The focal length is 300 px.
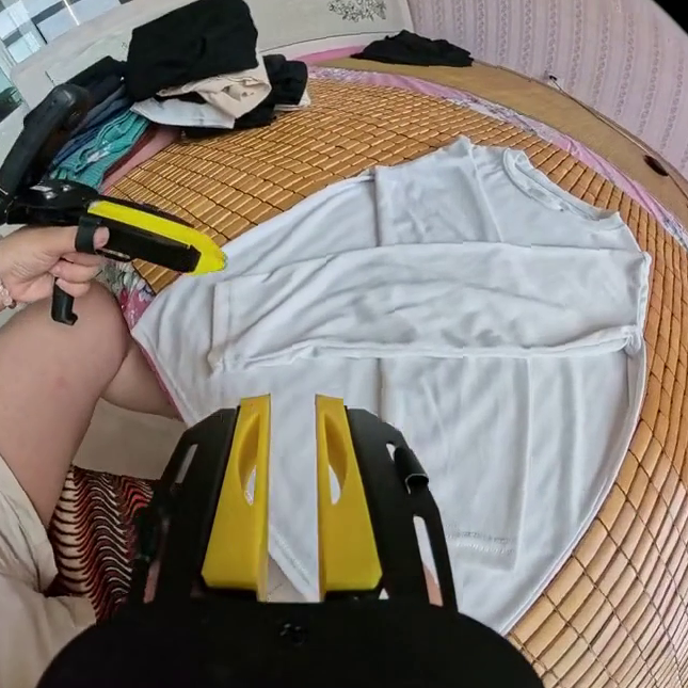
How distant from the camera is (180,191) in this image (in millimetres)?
477

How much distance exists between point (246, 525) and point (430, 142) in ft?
2.148

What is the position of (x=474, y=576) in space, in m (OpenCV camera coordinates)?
(0.112, 0.173, 0.179)

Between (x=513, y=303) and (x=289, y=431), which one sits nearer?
(x=289, y=431)

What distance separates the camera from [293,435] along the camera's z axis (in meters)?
0.242

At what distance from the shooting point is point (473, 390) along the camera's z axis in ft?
0.838

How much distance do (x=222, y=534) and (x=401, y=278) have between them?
304 mm

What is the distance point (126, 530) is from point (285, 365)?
1.099 ft

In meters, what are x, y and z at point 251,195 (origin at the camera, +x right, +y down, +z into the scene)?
(-0.137, -0.240, 0.437)

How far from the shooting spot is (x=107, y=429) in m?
0.837

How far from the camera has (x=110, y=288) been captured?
0.411m

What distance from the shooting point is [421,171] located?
0.440 m

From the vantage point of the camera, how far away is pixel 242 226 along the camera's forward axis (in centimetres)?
39.4

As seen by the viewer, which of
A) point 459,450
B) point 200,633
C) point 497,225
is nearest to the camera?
point 200,633

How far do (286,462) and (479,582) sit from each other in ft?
0.626

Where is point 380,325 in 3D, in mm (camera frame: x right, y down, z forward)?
(35, -18, 293)

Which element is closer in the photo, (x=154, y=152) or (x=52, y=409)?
(x=52, y=409)

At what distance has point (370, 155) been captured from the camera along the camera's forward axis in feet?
1.599

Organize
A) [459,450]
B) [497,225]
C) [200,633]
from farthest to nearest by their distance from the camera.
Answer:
1. [497,225]
2. [459,450]
3. [200,633]

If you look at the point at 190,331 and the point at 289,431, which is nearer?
the point at 289,431

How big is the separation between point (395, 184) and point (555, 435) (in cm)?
38.0

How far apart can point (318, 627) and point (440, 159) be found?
57.8 centimetres

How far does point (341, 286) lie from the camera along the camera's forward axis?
322 mm
